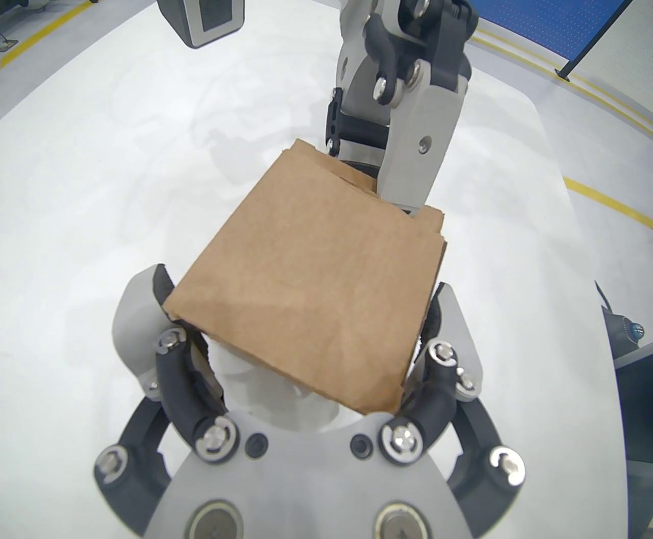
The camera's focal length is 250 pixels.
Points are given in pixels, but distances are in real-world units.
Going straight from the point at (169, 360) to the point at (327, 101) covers 29 cm.
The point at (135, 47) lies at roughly 24 cm from the camera.
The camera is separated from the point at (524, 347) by 19 cm.
